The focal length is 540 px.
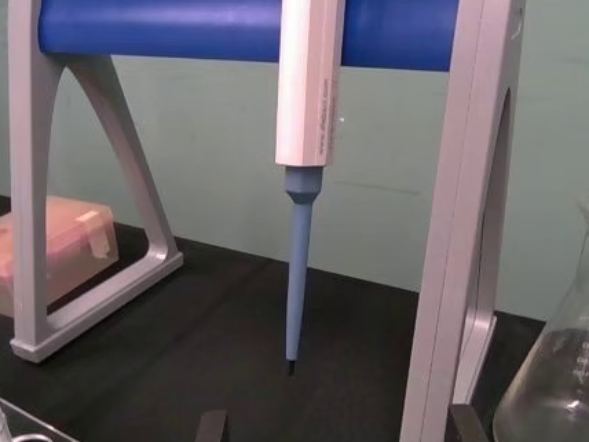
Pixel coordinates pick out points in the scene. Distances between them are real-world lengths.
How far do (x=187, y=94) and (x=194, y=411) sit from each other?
23.04 inches

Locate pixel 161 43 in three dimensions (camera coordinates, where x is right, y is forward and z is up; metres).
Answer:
(-0.072, 0.300, 0.097)

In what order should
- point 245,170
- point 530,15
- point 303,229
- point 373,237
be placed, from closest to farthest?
point 303,229 → point 530,15 → point 373,237 → point 245,170

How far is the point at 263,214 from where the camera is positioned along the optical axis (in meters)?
0.845

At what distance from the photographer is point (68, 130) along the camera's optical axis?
1.007 m

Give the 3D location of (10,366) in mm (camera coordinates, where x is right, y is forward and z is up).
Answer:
(-200, 381, -103)

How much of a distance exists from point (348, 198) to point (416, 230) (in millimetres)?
103

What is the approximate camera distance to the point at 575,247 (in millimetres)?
606

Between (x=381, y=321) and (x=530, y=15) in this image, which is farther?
(x=530, y=15)

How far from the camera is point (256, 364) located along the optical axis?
37.2 cm

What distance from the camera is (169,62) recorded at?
0.815 metres

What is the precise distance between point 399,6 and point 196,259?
33.3cm

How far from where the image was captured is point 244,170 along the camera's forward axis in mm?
829

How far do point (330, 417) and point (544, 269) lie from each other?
420 millimetres

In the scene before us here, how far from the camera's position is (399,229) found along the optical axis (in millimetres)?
730

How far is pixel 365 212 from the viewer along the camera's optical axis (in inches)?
29.43

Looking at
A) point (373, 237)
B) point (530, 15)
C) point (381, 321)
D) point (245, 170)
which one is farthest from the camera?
point (245, 170)

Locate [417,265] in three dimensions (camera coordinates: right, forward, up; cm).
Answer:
(16.9, 73.9, -6.1)

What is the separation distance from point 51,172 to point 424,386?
3.317 ft

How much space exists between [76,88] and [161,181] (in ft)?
0.726

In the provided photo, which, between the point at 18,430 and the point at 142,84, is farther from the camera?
the point at 142,84

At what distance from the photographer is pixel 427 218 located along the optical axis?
70.3cm

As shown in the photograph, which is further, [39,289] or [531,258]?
[531,258]
